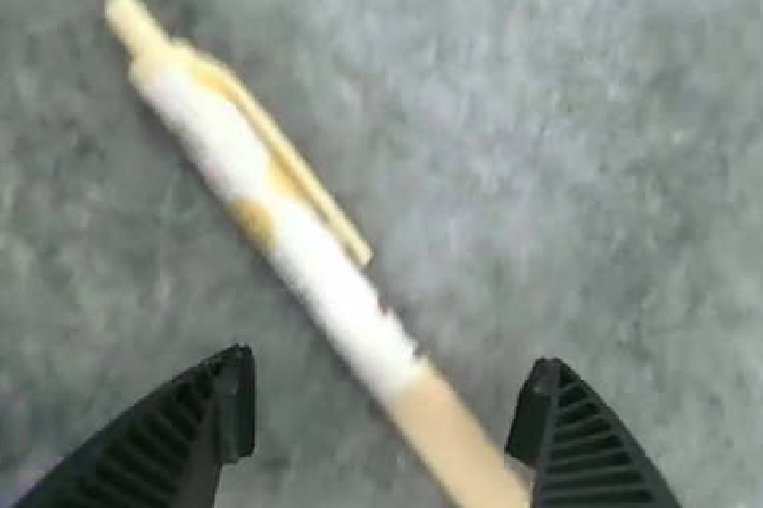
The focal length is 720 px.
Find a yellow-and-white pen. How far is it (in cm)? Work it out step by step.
Pixel: (248, 163)
Edges: (295, 295), (365, 242)
Apparent span = sqrt((365 - 295)^2 + (295 - 242)^2) = 88 px
Real span ≈ 1.5 cm
Distance from the camera = focal length * real span / apparent span = 720 * 1.5 / 88 = 12.3 cm
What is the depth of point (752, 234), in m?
0.13
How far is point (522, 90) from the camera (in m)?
0.13
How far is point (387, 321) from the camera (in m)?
0.12
